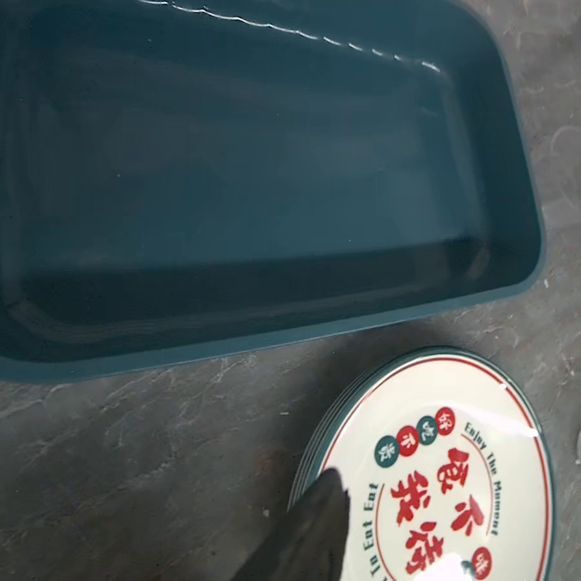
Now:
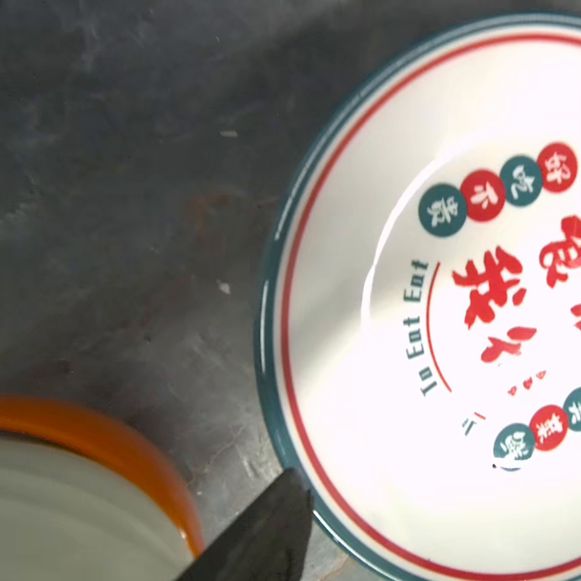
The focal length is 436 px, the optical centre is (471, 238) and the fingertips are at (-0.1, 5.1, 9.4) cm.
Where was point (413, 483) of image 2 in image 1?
out of view
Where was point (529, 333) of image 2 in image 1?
[432, 525]
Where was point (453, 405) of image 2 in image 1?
out of view
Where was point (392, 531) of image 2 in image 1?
out of view
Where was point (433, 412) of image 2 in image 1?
out of view
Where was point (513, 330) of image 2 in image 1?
[423, 524]
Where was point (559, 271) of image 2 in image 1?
[447, 483]
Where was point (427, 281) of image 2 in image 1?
[377, 496]
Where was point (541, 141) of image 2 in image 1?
[437, 407]
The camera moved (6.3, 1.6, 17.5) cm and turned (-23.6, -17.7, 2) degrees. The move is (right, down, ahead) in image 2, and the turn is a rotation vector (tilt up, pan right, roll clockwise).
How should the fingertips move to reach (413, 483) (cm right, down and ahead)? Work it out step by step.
Same point in image 1: out of view, so can't triangulate
Depth ≈ 16.3 cm
Right of the camera ≈ -2.1 cm
Down from the camera ≈ 8.5 cm
Offset = (right, down, depth) − fingertips = (-2.1, 8.5, 16.3) − (-0.1, 5.1, 9.4) = (-2.0, 3.4, 6.9) cm
Would closing now pinch that exact spot? no
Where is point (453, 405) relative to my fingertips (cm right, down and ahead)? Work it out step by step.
Same point in image 1: out of view, so can't triangulate
Depth ≈ 17.3 cm
Right of the camera ≈ -0.7 cm
Down from the camera ≈ 6.2 cm
Offset = (right, down, depth) − fingertips = (-0.7, 6.2, 17.3) − (-0.1, 5.1, 9.4) = (-0.6, 1.1, 7.9) cm
Would closing now pinch that exact spot? no
